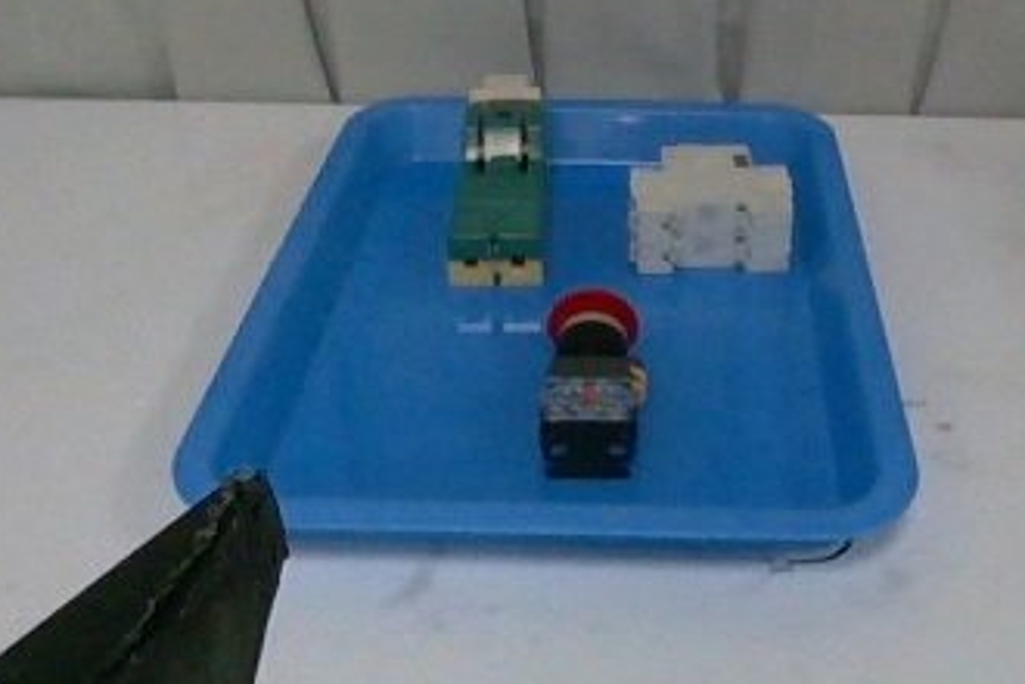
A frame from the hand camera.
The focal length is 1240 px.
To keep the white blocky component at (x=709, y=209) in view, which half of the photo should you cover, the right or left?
left

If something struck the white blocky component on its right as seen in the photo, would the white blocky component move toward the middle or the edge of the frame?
the middle

